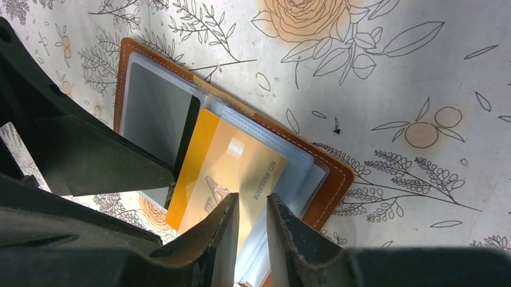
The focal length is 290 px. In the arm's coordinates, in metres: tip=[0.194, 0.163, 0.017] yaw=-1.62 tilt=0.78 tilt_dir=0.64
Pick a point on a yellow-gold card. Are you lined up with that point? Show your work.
Yellow-gold card: pixel (230, 164)
Where the gripper would land, going straight down: (255, 197)
Gap right in the image ≈ -0.015 m
Gap up in the image ≈ 0.016 m
Image right, in the arm's axes = (cos(yaw), sin(yaw)) = (cos(-1.62), sin(-1.62)) = (-0.049, -0.999)
Image up, in the arm's axes = (-sin(yaw), cos(yaw)) = (0.999, -0.049)
Move = gap right × image right + gap up × image up = -0.015 × (-0.049, -0.999) + 0.016 × (0.999, -0.049) = (0.017, 0.014) m
New position = tip + move = (0.194, 0.163) + (0.017, 0.014) = (0.211, 0.177) m
Distance to move = √(0.017² + 0.014²) = 0.022 m
Lined up (within 0.02 m)? 0.022 ≥ 0.02, so no
